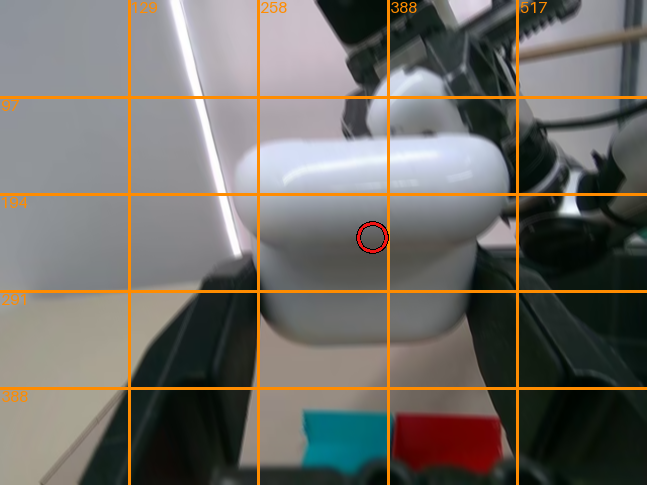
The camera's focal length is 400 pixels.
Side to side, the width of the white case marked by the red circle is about 4.5 cm.
